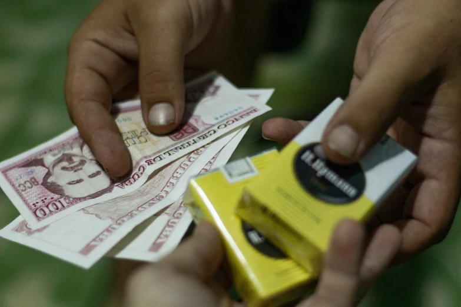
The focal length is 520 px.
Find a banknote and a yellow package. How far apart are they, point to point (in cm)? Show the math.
Banknote: pixel (175, 214), depth ≈ 32.6 cm
Yellow package: pixel (319, 192), depth ≈ 26.2 cm
Gap in the image plane ≈ 8.2 cm
Depth gap = 32.6 - 26.2 = 6.4 cm
Straight-line distance = √(gap in the image plane² + depth gap²) = √(8.2² + 6.4²) = 10.4 cm
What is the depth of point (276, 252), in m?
0.270
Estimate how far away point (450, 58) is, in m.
0.311
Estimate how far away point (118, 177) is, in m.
0.354
